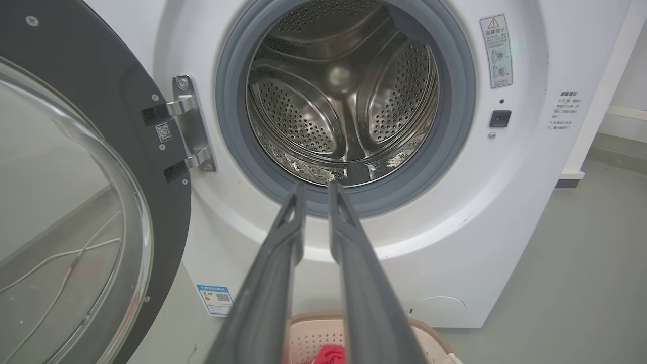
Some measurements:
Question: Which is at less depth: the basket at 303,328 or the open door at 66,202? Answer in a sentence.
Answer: Measured from the camera, the closer of the basket at 303,328 and the open door at 66,202 is the open door.

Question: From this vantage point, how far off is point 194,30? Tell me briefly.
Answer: Point 194,30 is at a depth of 30.0 cm.

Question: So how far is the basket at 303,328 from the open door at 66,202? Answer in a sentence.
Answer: A straight line from the basket at 303,328 to the open door at 66,202 would be 39.9 cm long.

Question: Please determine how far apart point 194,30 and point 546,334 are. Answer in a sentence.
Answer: A straight line from point 194,30 to point 546,334 would be 87.1 cm long.

